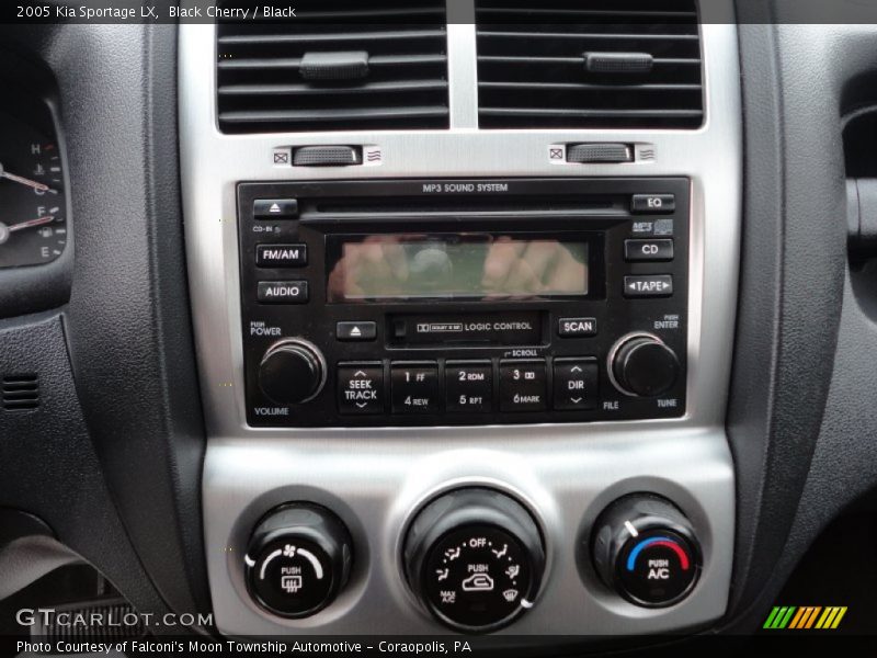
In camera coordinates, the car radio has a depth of 0.489 m.
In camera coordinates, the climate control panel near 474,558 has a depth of 0.470 m.
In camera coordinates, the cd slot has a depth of 0.487 m.
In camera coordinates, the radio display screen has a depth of 0.488 m.
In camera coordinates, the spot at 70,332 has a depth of 0.486 m.
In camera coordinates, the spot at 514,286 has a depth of 0.490 m.
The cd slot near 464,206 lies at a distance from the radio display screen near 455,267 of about 0.025 m.
